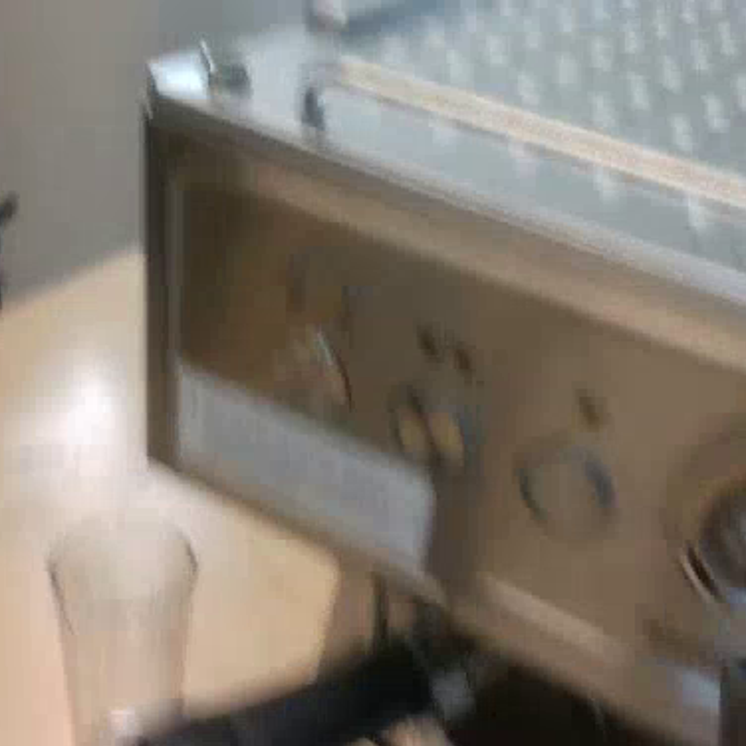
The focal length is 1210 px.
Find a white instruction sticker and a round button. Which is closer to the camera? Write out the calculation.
White instruction sticker: pixel (280, 457), depth: about 27.1 cm
Round button: pixel (566, 487), depth: about 23.1 cm
Depths: 23.1 < 27.1
Closer to the camera: round button
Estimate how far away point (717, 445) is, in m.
0.210
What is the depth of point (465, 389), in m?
0.233
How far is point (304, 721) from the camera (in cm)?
27.6
